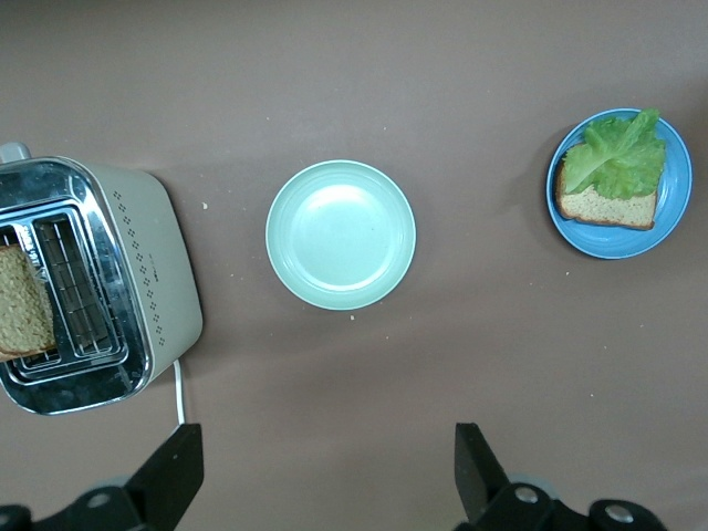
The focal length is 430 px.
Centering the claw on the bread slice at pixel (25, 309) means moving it 12.2 inches left and 0.1 inches up.
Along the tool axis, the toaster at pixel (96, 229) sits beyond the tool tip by 9.8 inches.
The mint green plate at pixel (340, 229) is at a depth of 22.9 inches.
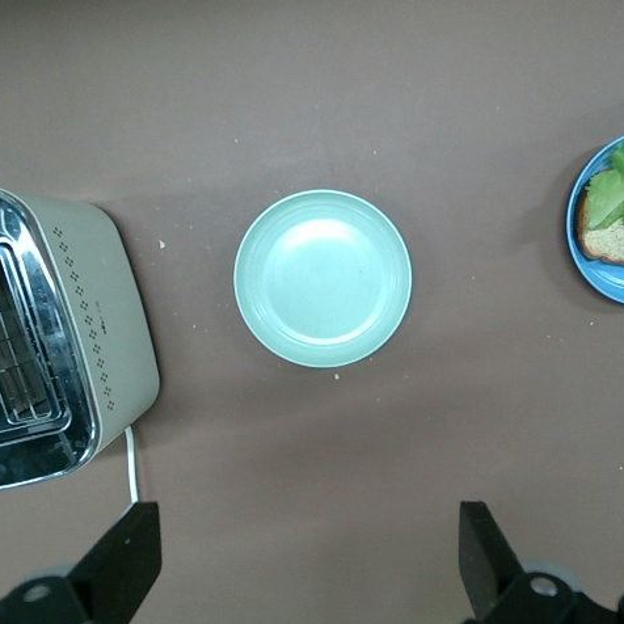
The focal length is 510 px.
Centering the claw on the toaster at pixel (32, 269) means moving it 9.4 inches left and 3.2 inches up.
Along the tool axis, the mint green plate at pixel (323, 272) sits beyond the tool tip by 16.8 inches.
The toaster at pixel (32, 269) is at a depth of 15.9 inches.
